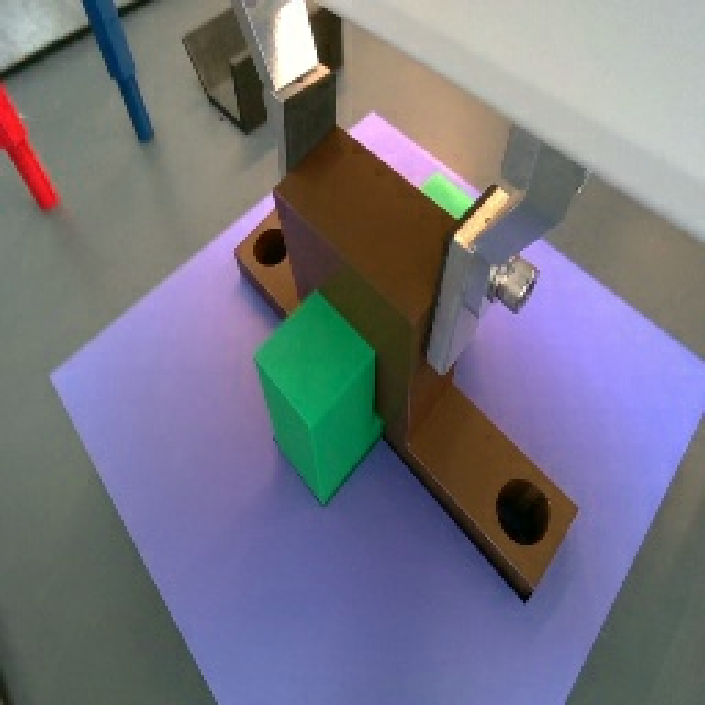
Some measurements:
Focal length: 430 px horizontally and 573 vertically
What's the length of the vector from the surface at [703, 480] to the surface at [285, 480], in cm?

I'd say 22.9 centimeters.

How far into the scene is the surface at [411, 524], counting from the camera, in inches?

It's 6.9 inches away.

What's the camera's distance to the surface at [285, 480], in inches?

The surface at [285, 480] sits about 7.3 inches away.

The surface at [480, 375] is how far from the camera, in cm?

I'd say 20.5 centimeters.

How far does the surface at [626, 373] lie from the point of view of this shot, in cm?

The depth is 20.3 centimeters.

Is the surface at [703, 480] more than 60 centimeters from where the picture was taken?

No.

